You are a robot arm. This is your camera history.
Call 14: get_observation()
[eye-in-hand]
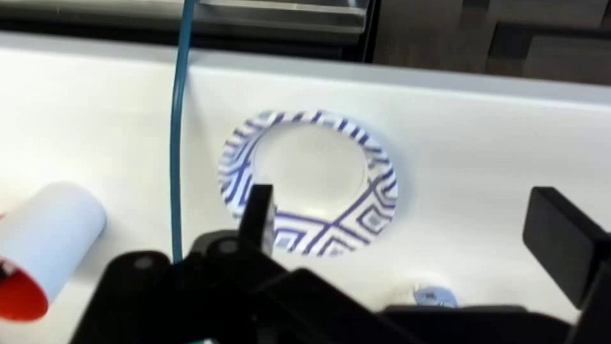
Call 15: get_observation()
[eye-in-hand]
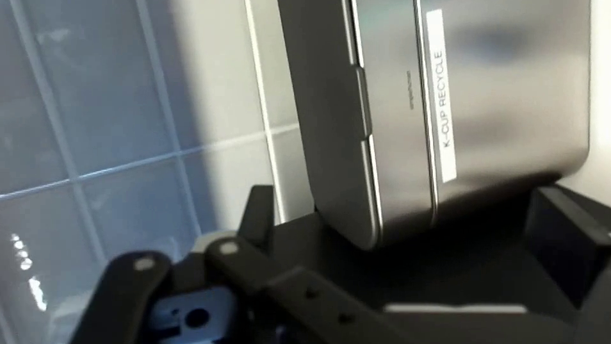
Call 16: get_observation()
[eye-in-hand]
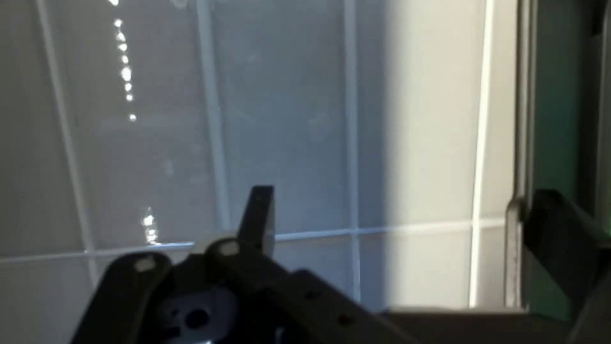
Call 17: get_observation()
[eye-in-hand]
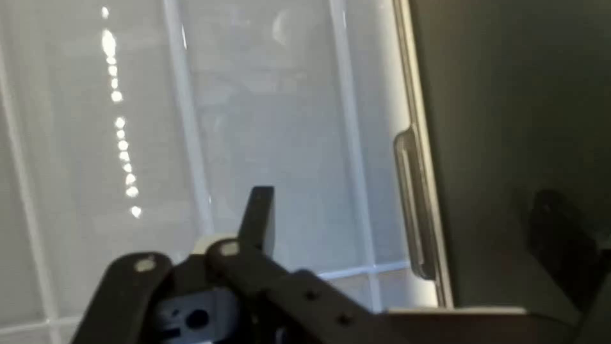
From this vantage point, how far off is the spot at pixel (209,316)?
4.6 inches

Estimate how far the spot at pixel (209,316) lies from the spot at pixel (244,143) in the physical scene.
7.8 inches

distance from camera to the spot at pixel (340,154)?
12.4 inches

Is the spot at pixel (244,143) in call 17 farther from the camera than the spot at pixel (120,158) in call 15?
no

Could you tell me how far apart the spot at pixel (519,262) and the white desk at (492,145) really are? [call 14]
5.3 inches

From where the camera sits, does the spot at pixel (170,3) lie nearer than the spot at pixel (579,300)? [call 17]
no

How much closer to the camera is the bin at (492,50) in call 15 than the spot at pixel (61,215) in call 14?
4.0 inches

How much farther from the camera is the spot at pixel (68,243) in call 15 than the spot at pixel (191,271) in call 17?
14.9 inches

